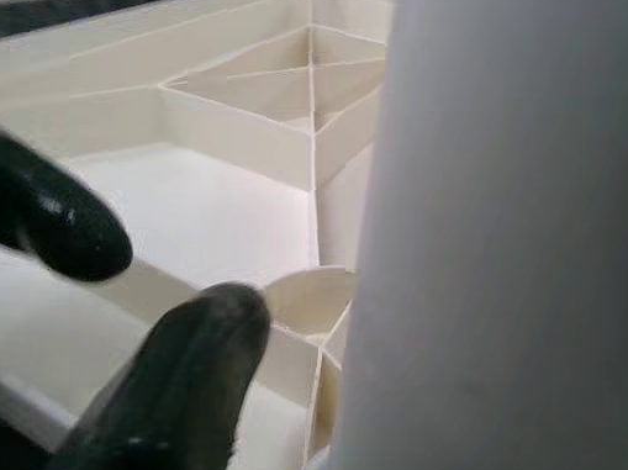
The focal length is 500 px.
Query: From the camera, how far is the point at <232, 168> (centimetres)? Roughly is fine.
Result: 25 cm, roughly.
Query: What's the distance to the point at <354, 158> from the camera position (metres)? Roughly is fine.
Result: Depth: 0.26 m.
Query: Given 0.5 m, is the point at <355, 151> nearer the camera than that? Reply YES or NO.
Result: YES
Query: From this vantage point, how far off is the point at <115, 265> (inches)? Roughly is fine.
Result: I'd estimate 5 in.
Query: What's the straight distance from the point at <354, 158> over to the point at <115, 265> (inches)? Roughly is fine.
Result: 6 in
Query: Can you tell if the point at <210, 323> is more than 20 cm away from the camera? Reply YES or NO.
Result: NO
